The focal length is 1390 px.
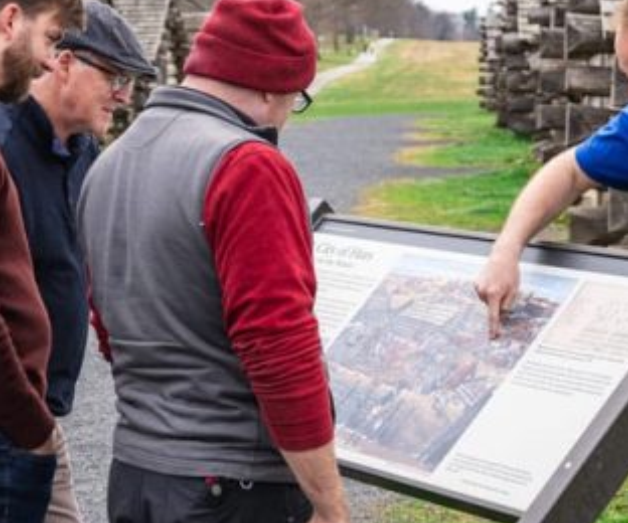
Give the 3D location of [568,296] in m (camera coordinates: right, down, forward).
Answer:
(0.60, 0.08, 3.31)

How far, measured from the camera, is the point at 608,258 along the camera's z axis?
10.9ft

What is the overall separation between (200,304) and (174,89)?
48 cm

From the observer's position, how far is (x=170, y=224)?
8.96 ft

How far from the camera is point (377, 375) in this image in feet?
11.5

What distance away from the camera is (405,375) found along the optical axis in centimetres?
344

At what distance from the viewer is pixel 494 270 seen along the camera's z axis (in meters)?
3.37

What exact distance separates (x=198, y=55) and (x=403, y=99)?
51689 mm

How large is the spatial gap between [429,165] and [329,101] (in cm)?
2738

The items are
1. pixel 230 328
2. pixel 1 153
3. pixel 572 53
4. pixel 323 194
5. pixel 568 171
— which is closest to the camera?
pixel 230 328

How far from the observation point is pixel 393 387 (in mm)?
3449

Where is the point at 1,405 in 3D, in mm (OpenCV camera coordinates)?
(-654, 300, 2902)

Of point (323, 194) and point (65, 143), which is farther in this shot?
point (323, 194)

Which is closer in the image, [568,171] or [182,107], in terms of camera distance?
[182,107]

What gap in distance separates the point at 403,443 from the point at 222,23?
3.69 feet

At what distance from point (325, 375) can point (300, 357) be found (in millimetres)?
106

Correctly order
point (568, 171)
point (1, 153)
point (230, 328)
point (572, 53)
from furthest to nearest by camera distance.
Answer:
point (572, 53), point (568, 171), point (1, 153), point (230, 328)

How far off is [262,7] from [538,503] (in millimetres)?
1183

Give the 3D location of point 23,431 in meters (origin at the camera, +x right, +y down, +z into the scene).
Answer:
(-0.62, 0.36, 2.96)

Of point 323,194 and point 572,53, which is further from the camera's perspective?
point 323,194

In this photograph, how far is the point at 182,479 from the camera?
9.11 ft

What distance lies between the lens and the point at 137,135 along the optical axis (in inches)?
113

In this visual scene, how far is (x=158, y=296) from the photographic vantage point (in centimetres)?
279
